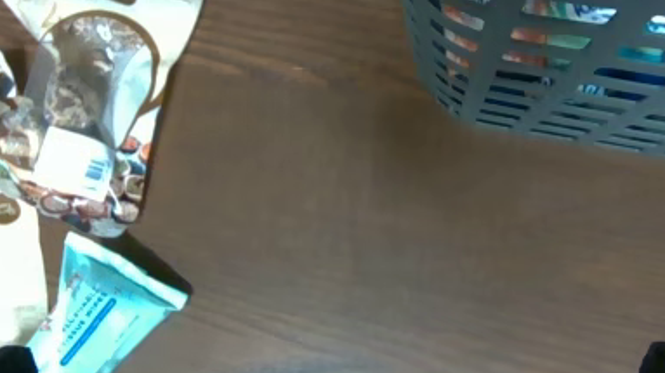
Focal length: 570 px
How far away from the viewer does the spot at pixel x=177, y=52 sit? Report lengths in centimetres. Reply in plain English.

I'd say 41.0 cm.

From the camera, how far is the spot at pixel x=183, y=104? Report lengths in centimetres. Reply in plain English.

Estimated at 40.9 cm.

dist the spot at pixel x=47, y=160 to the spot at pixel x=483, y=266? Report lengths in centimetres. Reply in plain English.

I'd say 29.9 cm.

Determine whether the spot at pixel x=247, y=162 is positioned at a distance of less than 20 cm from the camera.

No

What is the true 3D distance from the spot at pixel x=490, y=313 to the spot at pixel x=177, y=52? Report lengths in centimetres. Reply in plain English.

It's about 28.3 cm.

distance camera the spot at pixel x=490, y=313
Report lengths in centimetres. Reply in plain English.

36.2 cm.

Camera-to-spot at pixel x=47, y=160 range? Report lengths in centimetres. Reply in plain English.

The depth is 37.4 cm.

